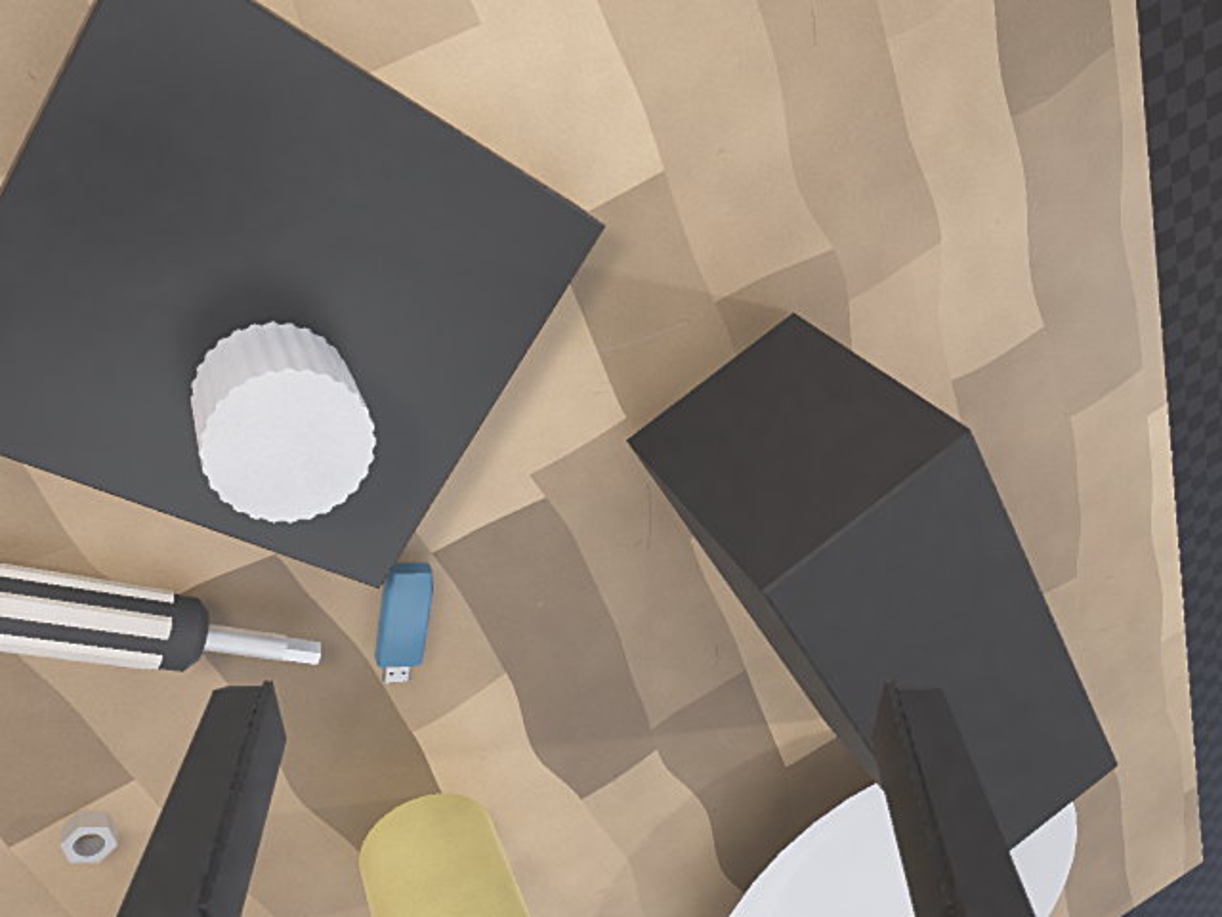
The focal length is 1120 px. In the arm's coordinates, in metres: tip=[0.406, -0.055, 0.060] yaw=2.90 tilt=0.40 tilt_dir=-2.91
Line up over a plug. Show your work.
Plug: at (403, 619)
Going straight down, the gripper lands at: (375, 341)
Offset right in the picture ≈ 0.004 m
Offset up in the picture ≈ -0.091 m
Picture right, in the arm's axes = (cos(yaw), sin(yaw)) = (cos(2.90), sin(2.90)) = (-0.971, 0.239)
Picture up, in the arm's axes = (-sin(yaw), cos(yaw)) = (-0.239, -0.971)
Move = offset right × picture right + offset up × picture up = 0.004 × (-0.971, 0.239) + (-0.091) × (-0.239, -0.971) = (0.018, 0.089) m
New position = tip + move = (0.406, -0.055) + (0.018, 0.089) = (0.424, 0.034) m
Length of the move = √(0.018² + 0.089²) = 0.091 m
Lined up to begin with (within 0.02 m)? 0.091 ≥ 0.02, so no
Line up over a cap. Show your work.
Cap: at (279, 423)
Going straight down, the gripper lands at: (375, 341)
Offset right in the picture ≈ -0.026 m
Offset up in the picture ≈ -0.004 m
Picture right, in the arm's axes = (cos(yaw), sin(yaw)) = (cos(2.90), sin(2.90)) = (-0.971, 0.239)
Picture up, in the arm's axes = (-sin(yaw), cos(yaw)) = (-0.239, -0.971)
Move = offset right × picture right + offset up × picture up = -0.026 × (-0.971, 0.239) + (-0.004) × (-0.239, -0.971) = (0.026, -0.002) m
New position = tip + move = (0.406, -0.055) + (0.026, -0.002) = (0.432, -0.057) m
Length of the move = √(0.026² + (-0.002)²) = 0.026 m
Lined up to begin with (within 0.02 m)? 0.026 ≥ 0.02, so no
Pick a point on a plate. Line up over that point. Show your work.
Plate: at (869, 870)
Going straight down, the gripper lands at: (375, 341)
Offset right in the picture ≈ 0.187 m
Offset up in the picture ≈ -0.266 m
Picture right, in the arm's axes = (cos(yaw), sin(yaw)) = (cos(2.90), sin(2.90)) = (-0.971, 0.239)
Picture up, in the arm's axes = (-sin(yaw), cos(yaw)) = (-0.239, -0.971)
Move = offset right × picture right + offset up × picture up = 0.187 × (-0.971, 0.239) + (-0.266) × (-0.239, -0.971) = (-0.118, 0.303) m
New position = tip + move = (0.406, -0.055) + (-0.118, 0.303) = (0.288, 0.248) m
Length of the move = √((-0.118)² + 0.303²) = 0.325 m
Lined up to begin with (within 0.02 m)? 0.325 ≥ 0.02, so no
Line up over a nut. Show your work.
Nut: at (88, 847)
Going straight down, the gripper lands at: (375, 341)
Offset right in the picture ≈ -0.090 m
Offset up in the picture ≈ -0.149 m
Picture right, in the arm's axes = (cos(yaw), sin(yaw)) = (cos(2.90), sin(2.90)) = (-0.971, 0.239)
Picture up, in the arm's axes = (-sin(yaw), cos(yaw)) = (-0.239, -0.971)
Move = offset right × picture right + offset up × picture up = -0.090 × (-0.971, 0.239) + (-0.149) × (-0.239, -0.971) = (0.123, 0.123) m
New position = tip + move = (0.406, -0.055) + (0.123, 0.123) = (0.529, 0.068) m
Length of the move = √(0.123² + 0.123²) = 0.174 m
Lined up to begin with (within 0.02 m)? 0.174 ≥ 0.02, so no
